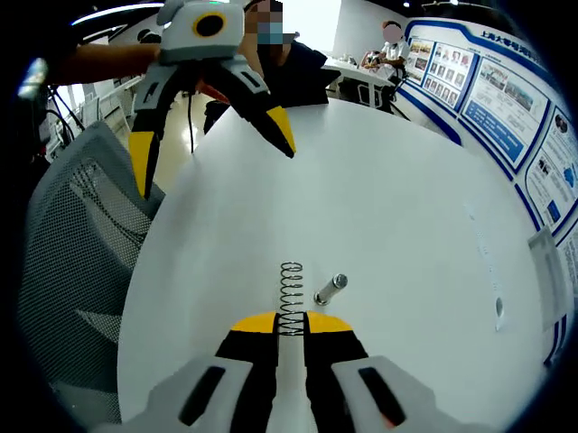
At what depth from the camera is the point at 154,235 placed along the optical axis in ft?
0.649

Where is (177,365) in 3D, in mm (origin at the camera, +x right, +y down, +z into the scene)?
(-111, 138, 120)

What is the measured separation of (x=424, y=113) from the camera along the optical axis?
2222mm

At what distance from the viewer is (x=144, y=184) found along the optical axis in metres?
0.103

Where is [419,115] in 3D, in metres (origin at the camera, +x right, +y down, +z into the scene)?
(2.223, -1.884, 2.386)

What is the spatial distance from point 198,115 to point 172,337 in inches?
108.79

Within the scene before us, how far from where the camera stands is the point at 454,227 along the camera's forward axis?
0.859ft

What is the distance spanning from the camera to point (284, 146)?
0.159 m

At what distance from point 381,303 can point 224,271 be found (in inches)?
6.84

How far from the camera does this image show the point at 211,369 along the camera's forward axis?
4.6 cm

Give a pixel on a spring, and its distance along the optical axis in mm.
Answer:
(290, 298), 179 mm

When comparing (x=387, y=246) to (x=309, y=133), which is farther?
(x=309, y=133)

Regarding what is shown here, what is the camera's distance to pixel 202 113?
6.890ft

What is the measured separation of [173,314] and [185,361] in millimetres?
50

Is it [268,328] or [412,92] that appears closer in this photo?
[268,328]

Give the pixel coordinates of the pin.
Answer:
(330, 290)

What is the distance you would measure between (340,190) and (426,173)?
0.256 meters

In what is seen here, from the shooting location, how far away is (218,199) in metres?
0.241

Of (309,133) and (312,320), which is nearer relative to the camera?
(312,320)
